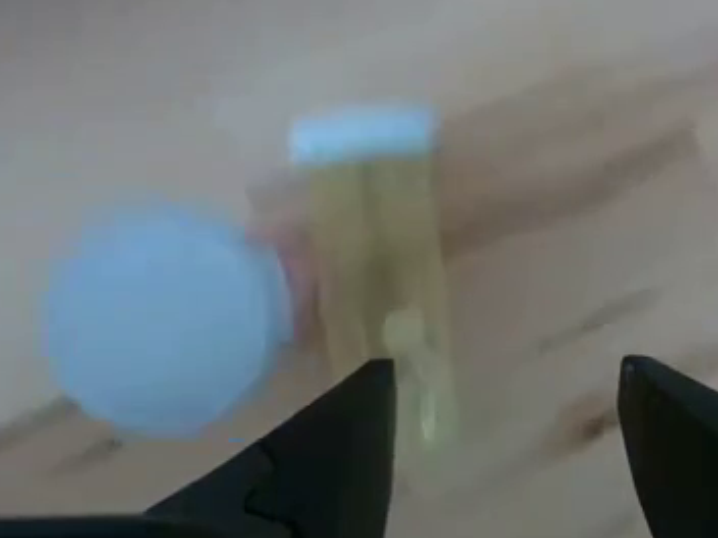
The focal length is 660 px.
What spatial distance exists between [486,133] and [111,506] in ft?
0.36

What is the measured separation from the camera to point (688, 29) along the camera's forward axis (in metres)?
0.13

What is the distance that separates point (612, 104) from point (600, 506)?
85 mm

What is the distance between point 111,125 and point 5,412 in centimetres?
6.2

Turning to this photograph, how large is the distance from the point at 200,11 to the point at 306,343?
0.227 ft

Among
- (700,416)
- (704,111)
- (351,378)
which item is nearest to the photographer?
(700,416)

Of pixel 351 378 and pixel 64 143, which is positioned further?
pixel 64 143

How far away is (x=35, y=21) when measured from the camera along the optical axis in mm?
138

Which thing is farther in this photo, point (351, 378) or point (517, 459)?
point (517, 459)

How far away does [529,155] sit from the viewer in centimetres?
13.3

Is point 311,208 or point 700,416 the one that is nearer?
point 700,416

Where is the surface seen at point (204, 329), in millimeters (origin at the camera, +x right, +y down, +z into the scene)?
(-17, 7, 77)

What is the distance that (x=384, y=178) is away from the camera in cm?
13.5

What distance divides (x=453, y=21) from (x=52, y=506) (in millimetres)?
128

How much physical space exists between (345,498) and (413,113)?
8.3 cm

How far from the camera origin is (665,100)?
13.0 cm

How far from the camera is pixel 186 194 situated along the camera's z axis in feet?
0.45

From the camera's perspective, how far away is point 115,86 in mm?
137

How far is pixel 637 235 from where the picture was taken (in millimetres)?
132

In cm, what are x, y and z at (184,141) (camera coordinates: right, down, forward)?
(-3.4, -2.5, 13.7)

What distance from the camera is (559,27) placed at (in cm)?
13.1

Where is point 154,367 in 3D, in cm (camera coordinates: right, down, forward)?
(-2.3, 1.1, 7.8)

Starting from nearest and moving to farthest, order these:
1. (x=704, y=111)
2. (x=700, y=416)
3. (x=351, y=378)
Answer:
1. (x=700, y=416)
2. (x=351, y=378)
3. (x=704, y=111)
